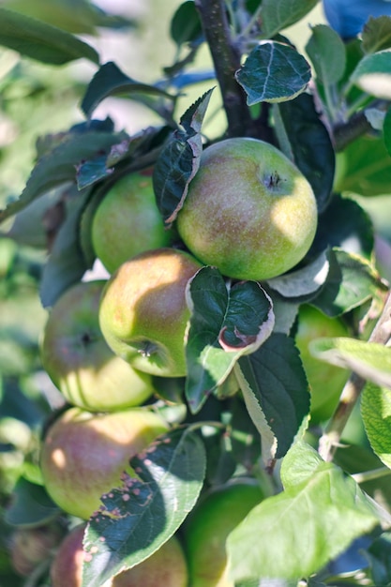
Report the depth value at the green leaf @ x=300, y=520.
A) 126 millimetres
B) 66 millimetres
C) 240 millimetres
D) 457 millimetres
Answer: D)
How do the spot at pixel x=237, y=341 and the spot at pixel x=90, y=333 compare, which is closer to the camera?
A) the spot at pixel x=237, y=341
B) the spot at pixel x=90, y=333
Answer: A)
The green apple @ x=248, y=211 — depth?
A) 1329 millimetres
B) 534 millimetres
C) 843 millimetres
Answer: B)
